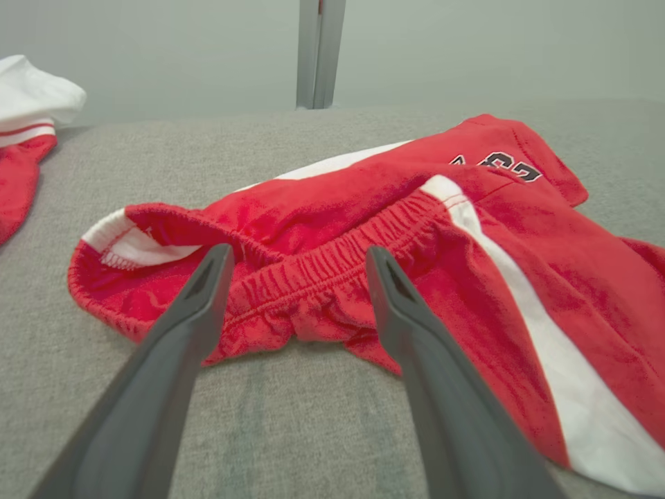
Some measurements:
Does pixel (473, 80) appear deeper in the image than pixel (160, 134)?
A. Yes B. No
A
What distance is pixel (269, 126) from the camera at?
A. 31.5 cm B. 9.7 cm C. 17.5 cm
A
How distant is pixel (269, 126) from pixel (591, 419)?
A. 19.6 cm B. 8.4 cm C. 30.0 cm D. 12.8 cm
C
Find the depth of pixel (591, 419).
A. 14.5 cm B. 65.0 cm C. 30.7 cm
A
Any idea how far pixel (160, 134) is from pixel (609, 171)?
A. 39.9 cm B. 9.6 cm C. 19.6 cm
A
Which has the lower depth value, pixel (258, 129) or pixel (538, 249)?
A. pixel (258, 129) B. pixel (538, 249)
B
Pixel (609, 171) — depth?
A. 17.8 cm B. 31.4 cm C. 10.1 cm
B
